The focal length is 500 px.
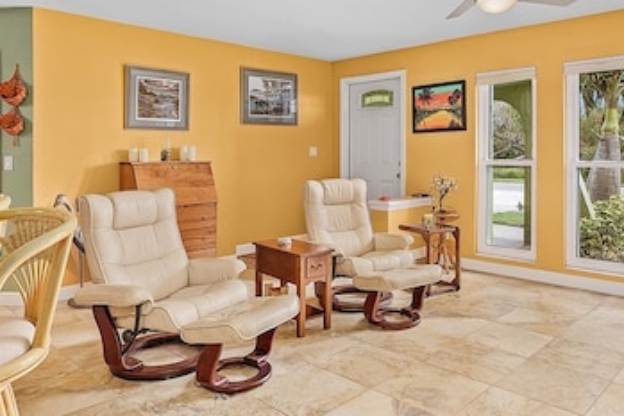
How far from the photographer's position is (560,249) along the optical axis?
455 centimetres

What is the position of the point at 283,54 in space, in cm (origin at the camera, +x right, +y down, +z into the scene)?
(-33, -189, 606)

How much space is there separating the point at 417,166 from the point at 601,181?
6.59 feet

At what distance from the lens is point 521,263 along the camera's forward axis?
4.88 meters

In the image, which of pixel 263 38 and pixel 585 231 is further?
pixel 263 38

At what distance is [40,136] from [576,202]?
474 centimetres

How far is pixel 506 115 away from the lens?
4.96 meters

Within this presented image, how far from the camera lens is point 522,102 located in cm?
479

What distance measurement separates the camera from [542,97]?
178 inches

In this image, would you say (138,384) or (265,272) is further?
(265,272)

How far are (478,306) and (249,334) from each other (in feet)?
7.12

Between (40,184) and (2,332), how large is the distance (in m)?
3.45

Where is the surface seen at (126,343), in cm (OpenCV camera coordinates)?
(-103, 75, 304)

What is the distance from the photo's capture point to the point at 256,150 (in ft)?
19.6

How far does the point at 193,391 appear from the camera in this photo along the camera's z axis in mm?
2771

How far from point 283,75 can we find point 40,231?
15.9 feet

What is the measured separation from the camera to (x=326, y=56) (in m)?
6.22

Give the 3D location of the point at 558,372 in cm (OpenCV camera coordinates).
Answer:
(141, 93, 283)

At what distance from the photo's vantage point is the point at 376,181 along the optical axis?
20.7ft

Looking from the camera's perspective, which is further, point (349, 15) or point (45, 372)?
point (349, 15)

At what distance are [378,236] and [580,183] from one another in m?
1.97

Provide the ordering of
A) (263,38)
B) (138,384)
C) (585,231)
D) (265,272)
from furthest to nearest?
(263,38)
(585,231)
(265,272)
(138,384)

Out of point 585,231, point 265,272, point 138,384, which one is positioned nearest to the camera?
point 138,384
